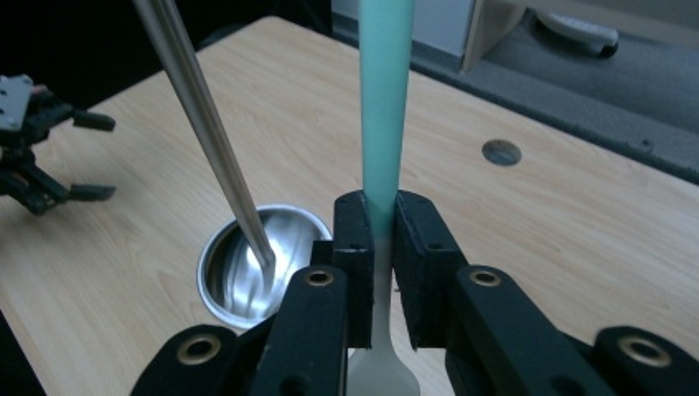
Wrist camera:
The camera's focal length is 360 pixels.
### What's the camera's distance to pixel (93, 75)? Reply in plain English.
Close to 1.359 m.

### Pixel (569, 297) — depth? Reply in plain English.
Roughly 0.342 m from the viewpoint.

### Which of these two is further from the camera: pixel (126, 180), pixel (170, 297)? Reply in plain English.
That's pixel (126, 180).

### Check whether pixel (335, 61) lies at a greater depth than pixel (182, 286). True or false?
True.

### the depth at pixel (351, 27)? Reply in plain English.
I'd say 1.857 m.

